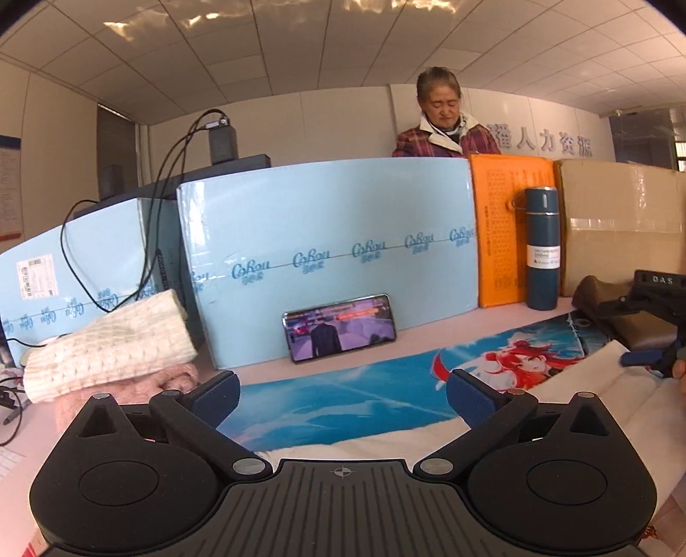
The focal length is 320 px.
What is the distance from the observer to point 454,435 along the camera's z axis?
245mm

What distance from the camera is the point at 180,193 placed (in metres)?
0.379

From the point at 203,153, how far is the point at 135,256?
396.4cm

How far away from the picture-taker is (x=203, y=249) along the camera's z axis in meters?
0.405

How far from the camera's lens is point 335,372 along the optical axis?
0.406 meters

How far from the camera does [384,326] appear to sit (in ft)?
1.571

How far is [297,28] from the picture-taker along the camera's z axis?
2.027m

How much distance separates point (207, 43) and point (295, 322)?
114.06 inches

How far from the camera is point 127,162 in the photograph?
3.038 metres

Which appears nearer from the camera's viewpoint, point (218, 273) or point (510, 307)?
point (218, 273)

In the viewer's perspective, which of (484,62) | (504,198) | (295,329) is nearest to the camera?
(295,329)

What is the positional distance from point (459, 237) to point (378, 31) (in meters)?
2.906

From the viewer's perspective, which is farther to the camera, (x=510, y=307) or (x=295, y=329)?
(x=510, y=307)

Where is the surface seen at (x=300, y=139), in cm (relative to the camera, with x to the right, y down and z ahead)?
(-55.7, -198.7, 370.7)

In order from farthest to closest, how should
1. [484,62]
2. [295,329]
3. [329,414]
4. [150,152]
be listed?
1. [150,152]
2. [484,62]
3. [295,329]
4. [329,414]

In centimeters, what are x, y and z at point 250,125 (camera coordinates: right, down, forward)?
(-121.3, -220.0, 359.2)

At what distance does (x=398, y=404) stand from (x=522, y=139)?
16.766 ft

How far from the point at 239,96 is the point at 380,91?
1.838m

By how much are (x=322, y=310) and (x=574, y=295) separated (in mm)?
458

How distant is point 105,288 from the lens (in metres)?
0.399

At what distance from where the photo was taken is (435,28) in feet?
6.965

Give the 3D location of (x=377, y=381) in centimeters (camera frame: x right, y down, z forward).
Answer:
(3.9, 10.2, 37.2)

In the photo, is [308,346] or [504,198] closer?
[308,346]
